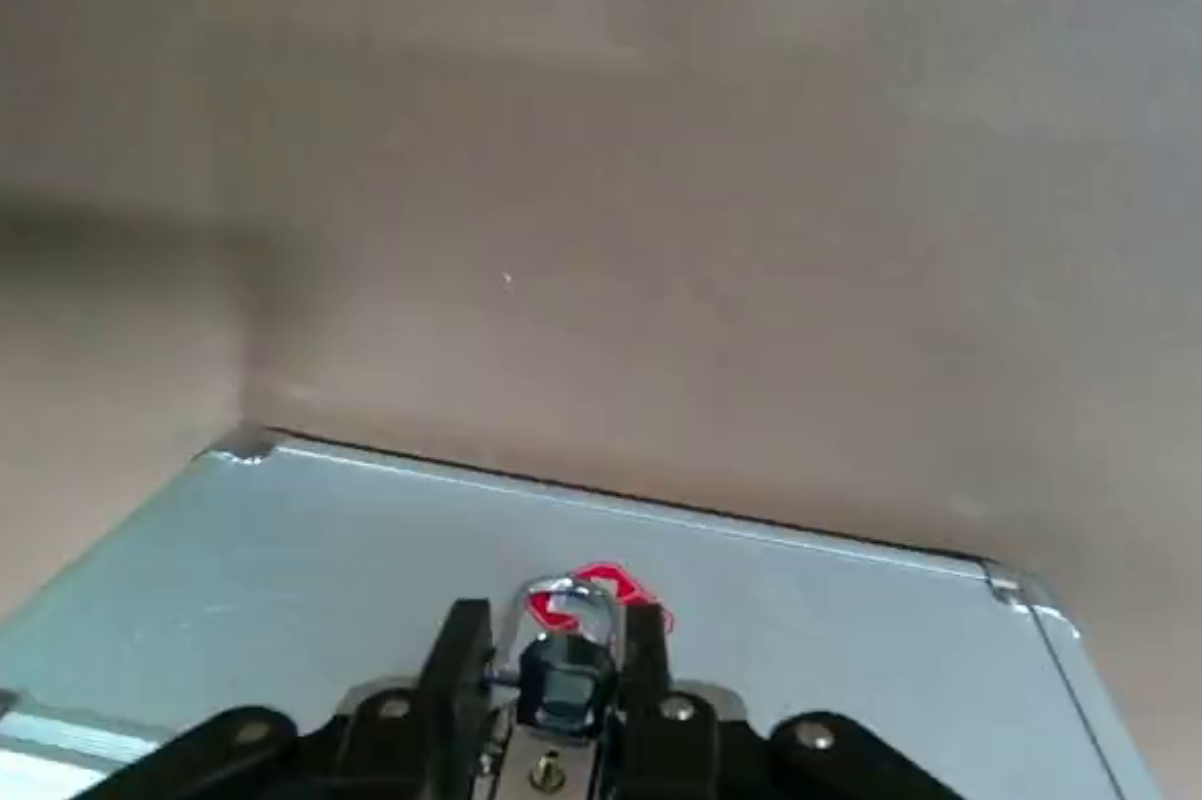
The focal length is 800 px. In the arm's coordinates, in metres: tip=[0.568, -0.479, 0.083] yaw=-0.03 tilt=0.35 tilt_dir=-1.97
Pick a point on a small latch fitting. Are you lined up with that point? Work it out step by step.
Small latch fitting: pixel (565, 663)
Spot straight below the gripper: (560, 644)
Error right in the image: about 0.005 m
Error up in the image: about 0.014 m (measured parallel to the ground, though from here the point appears below the landing spot)
Image right, in the arm's axes = (cos(yaw), sin(yaw)) = (cos(-0.03), sin(-0.03)) = (1.000, -0.030)
Image up, in the arm's axes = (-sin(yaw), cos(yaw)) = (0.030, 1.000)
Move = error right * image right + error up * image up = 0.005 * (1.000, -0.030) + 0.014 * (0.030, 1.000) = (0.005, 0.014) m
New position = tip + move = (0.568, -0.479) + (0.005, 0.014) = (0.573, -0.465) m
Length of the move = sqrt(0.005^2 + 0.014^2) = 0.015 m
Lined up (within 0.02 m)? 0.015 < 0.02, so yes
